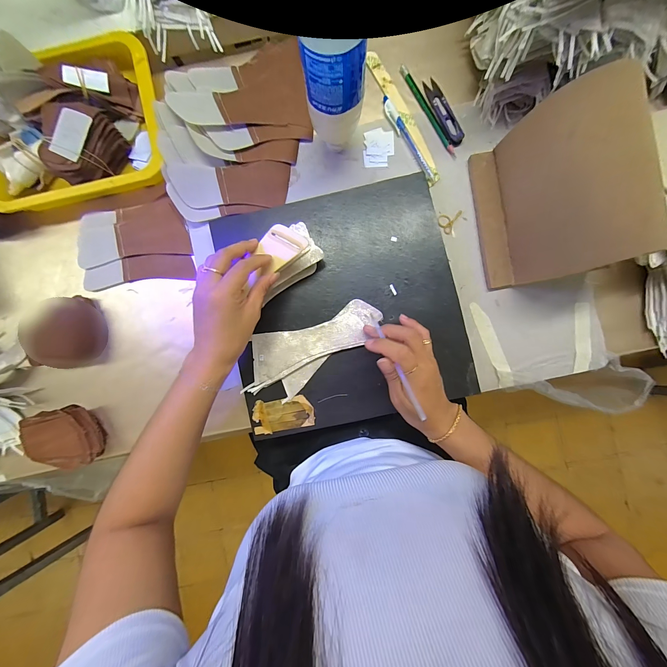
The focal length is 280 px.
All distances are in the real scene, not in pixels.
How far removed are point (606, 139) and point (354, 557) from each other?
429 millimetres

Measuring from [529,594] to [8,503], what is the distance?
1.761m

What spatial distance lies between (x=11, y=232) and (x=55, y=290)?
10.7 centimetres

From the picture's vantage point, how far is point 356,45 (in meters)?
0.243

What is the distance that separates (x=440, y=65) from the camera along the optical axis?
15.67 inches

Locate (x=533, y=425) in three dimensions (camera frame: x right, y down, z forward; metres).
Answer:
(0.778, 0.357, 1.105)

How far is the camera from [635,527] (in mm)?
1088

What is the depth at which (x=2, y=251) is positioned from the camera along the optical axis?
0.421m

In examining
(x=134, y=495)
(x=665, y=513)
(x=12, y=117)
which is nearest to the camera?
(x=134, y=495)

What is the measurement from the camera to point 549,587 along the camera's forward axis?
6.20 inches

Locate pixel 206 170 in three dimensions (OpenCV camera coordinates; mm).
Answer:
(-173, -221, 385)

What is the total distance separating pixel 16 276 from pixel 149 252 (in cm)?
20.3

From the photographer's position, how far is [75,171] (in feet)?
1.160

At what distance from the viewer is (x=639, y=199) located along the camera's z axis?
265 millimetres

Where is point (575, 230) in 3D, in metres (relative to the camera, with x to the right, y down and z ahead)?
(0.260, -0.111, 0.305)

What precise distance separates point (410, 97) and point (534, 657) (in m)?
0.550

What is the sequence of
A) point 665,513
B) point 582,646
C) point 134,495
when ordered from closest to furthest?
1. point 582,646
2. point 134,495
3. point 665,513

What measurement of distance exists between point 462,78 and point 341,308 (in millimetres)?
365

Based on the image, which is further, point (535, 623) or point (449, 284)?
point (449, 284)

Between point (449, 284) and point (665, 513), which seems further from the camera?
point (665, 513)

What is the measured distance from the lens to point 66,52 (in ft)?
1.236

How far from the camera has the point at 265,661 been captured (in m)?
0.152

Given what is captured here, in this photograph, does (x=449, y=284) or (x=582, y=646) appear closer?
(x=582, y=646)
